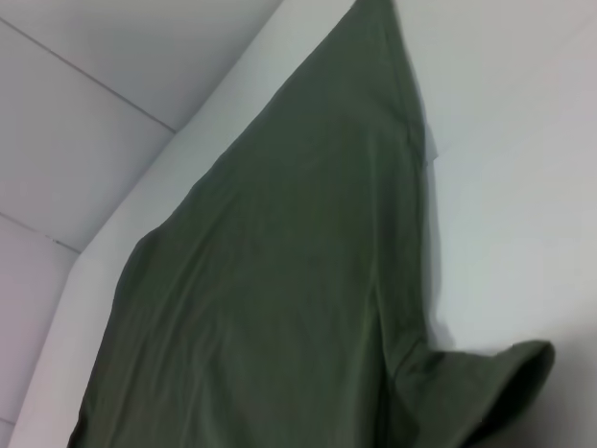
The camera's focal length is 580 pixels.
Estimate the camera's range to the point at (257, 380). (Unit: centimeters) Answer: 39.2
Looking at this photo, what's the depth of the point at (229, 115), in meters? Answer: 0.799
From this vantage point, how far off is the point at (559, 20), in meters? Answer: 0.333
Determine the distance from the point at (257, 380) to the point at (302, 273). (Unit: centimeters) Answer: 8.0
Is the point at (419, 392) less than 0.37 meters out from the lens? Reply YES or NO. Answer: YES
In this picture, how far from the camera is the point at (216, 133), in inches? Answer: 31.9
